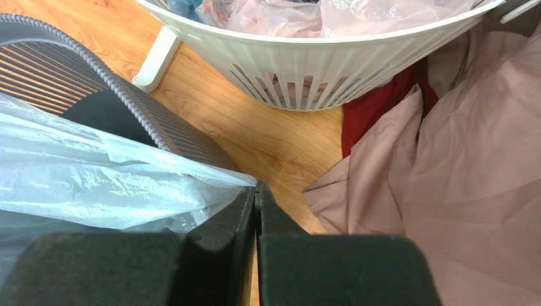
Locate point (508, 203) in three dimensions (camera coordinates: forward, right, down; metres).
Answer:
(0.187, 0.165, 0.036)

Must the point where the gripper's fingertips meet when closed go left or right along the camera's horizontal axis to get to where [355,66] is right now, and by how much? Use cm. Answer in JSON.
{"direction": "right", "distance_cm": 6.0}

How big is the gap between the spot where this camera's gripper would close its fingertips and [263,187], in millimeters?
16

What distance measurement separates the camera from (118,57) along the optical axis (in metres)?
0.468

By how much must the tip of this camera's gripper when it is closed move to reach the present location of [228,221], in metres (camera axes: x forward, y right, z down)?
(-0.060, -0.007, 0.003)

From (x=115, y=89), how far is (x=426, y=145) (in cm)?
30.1

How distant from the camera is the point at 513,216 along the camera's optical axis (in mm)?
175

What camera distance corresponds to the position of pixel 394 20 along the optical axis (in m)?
0.150

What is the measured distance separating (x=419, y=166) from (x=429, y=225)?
8.7 cm

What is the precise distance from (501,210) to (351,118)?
243mm

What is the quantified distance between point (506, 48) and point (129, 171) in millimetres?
275

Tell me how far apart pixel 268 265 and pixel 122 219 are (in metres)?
0.134

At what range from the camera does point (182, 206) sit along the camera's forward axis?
0.135 metres

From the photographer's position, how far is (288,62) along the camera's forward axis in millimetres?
159

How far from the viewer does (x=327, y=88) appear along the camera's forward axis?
237 millimetres

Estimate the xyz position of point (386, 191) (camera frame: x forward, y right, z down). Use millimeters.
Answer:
(376, 163, 55)

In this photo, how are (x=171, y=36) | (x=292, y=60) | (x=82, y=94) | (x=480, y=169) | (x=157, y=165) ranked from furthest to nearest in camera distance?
1. (x=171, y=36)
2. (x=82, y=94)
3. (x=480, y=169)
4. (x=292, y=60)
5. (x=157, y=165)

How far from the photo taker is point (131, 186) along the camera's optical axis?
13.7 centimetres

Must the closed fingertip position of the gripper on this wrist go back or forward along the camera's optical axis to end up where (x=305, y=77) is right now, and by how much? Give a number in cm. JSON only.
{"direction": "forward", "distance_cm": 4.5}

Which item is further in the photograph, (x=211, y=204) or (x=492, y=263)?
(x=492, y=263)

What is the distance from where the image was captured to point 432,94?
0.386 metres

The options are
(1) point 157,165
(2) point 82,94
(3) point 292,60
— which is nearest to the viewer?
(1) point 157,165

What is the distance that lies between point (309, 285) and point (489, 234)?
0.214 meters

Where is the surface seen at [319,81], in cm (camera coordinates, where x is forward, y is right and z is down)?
(20.8, 3.9, -5.3)

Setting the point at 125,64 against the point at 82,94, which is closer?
the point at 82,94

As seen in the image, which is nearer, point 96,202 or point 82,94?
point 96,202

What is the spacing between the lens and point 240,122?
44.0 cm
